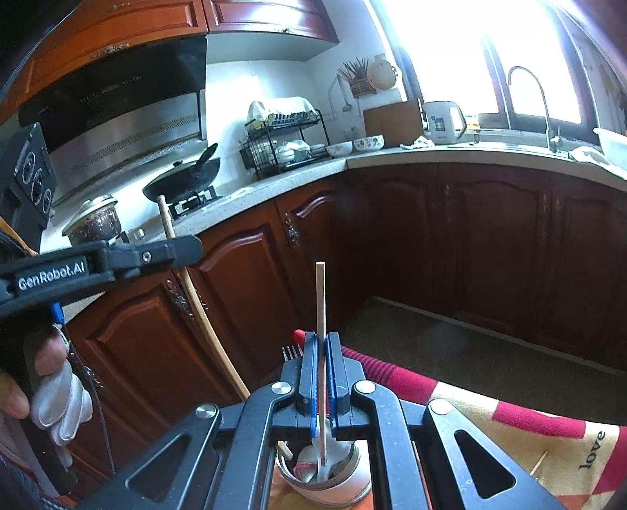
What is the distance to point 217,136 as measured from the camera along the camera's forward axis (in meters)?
1.029

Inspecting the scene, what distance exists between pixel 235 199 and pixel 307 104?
3.035ft

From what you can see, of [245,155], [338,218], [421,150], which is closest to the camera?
[421,150]

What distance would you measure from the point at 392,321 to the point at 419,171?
27.82 inches

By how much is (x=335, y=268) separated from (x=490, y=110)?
121.6 centimetres

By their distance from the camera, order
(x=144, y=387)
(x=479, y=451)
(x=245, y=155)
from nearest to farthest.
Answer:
1. (x=479, y=451)
2. (x=144, y=387)
3. (x=245, y=155)

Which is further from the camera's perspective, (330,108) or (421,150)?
(330,108)

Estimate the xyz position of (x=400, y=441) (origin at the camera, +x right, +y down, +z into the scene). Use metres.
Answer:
(0.023, 0.044, 0.052)

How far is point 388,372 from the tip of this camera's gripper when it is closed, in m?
0.235

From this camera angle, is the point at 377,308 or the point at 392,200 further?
the point at 377,308

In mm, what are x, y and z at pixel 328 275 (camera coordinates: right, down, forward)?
(56, -15, 1024)

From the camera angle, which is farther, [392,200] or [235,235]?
[392,200]

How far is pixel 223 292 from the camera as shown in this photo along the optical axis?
71.3cm

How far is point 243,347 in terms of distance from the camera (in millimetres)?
804

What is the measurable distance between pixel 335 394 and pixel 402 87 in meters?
1.550

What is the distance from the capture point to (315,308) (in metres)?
1.020

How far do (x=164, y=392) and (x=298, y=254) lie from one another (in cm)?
68.3

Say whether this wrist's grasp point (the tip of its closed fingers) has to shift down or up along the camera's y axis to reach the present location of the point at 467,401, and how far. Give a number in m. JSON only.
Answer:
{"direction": "down", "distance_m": 0.119}

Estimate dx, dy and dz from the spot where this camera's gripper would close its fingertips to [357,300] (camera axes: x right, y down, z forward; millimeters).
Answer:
(211, 74, 1097)

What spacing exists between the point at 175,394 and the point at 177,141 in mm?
1058

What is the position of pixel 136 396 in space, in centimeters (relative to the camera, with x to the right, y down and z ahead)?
(-56.2, 37.0, 53.7)

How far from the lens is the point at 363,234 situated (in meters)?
1.129

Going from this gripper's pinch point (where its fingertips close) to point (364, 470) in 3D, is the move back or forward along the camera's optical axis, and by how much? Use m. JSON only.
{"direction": "forward", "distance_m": 0.054}

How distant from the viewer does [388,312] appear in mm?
1186

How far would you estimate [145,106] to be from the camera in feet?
2.067

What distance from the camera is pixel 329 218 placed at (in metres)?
0.958

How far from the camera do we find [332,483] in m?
0.159
